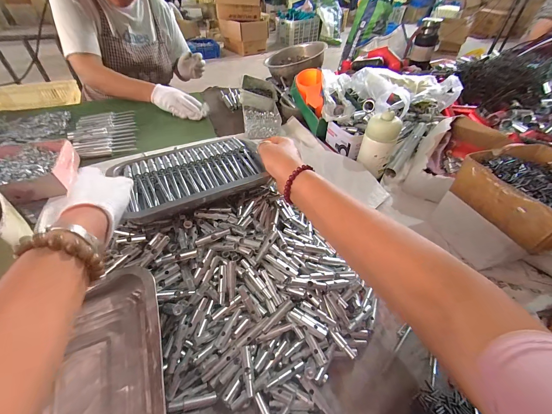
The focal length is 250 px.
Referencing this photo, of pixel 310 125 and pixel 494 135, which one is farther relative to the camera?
pixel 310 125

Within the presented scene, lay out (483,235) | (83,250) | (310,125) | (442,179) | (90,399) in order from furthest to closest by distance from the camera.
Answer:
(310,125) > (442,179) > (483,235) > (90,399) > (83,250)

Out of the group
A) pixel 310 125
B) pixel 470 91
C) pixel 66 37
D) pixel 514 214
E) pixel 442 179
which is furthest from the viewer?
pixel 470 91

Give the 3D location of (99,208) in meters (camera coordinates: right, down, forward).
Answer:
(-0.188, 0.002, 0.264)

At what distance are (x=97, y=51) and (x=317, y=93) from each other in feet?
2.488

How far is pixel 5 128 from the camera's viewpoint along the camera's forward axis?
689 millimetres

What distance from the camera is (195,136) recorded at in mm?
717

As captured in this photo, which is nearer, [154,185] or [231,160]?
[154,185]

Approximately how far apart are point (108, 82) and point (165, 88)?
0.174 meters

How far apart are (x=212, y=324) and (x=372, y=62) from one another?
937mm

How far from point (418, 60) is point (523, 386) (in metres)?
1.253

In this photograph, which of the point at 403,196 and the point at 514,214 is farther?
the point at 403,196

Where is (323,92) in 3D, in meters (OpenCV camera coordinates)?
(0.127, -0.305, 0.655)

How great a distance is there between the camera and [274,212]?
41.2cm

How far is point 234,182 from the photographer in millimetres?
409

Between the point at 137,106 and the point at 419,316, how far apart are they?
3.050ft

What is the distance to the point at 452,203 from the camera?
1.378ft

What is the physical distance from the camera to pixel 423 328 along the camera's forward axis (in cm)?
23.4

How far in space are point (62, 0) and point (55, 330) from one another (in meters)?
1.021

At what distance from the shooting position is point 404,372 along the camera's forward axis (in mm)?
312

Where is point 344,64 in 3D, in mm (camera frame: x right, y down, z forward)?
(260, -545, 945)

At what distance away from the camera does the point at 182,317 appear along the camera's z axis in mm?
321

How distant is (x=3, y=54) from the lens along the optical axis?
1.604 meters
